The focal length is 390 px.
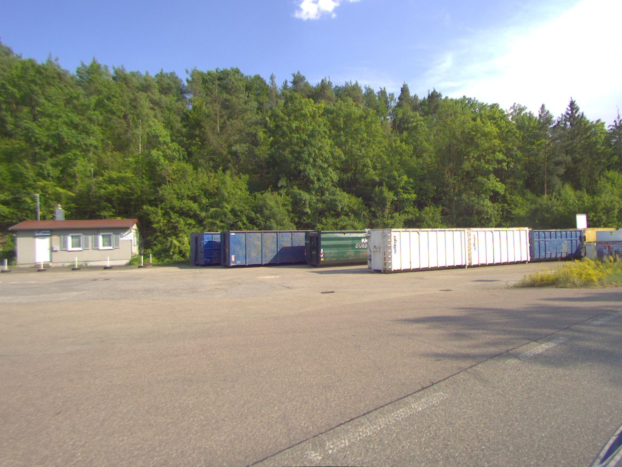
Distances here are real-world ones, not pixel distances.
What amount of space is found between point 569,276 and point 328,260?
16.4m

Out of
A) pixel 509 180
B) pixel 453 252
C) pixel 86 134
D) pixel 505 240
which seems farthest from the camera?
pixel 509 180

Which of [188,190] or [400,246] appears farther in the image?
[188,190]

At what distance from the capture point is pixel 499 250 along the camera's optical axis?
2669 cm

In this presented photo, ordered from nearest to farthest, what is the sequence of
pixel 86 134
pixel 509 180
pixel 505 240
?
pixel 505 240, pixel 86 134, pixel 509 180

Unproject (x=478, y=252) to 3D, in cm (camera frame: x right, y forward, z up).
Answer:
(1133, 2564, -122)

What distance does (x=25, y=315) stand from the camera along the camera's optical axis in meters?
11.1

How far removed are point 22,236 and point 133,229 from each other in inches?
311

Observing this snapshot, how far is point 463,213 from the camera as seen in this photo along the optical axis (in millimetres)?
49517

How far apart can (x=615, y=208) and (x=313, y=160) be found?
99.2ft

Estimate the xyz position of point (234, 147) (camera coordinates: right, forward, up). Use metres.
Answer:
(-8.40, 42.90, 9.13)

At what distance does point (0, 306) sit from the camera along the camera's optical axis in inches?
510

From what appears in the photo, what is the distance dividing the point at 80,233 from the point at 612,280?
35547mm

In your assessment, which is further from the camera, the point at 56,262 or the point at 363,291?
the point at 56,262

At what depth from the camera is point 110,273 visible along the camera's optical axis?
26.5 metres

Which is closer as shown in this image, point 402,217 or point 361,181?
point 402,217

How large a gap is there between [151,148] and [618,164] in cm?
6560

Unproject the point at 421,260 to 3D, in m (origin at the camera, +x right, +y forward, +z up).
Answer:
(6.73, 23.15, -1.60)

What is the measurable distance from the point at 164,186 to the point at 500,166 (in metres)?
41.9

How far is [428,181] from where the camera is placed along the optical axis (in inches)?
1926

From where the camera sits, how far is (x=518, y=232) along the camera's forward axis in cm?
2781

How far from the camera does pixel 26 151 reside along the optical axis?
4369 cm

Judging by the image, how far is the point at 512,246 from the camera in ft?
90.0
